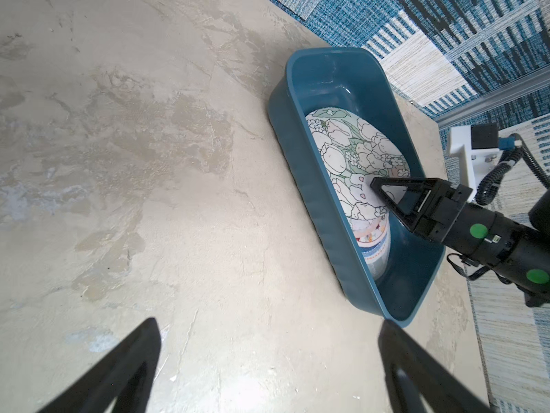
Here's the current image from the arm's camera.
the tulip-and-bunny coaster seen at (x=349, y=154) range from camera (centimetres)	34.4
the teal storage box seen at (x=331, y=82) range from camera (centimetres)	38.6
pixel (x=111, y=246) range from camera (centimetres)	19.3
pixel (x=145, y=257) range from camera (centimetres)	20.5
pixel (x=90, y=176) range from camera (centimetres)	19.2
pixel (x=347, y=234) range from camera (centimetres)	25.9
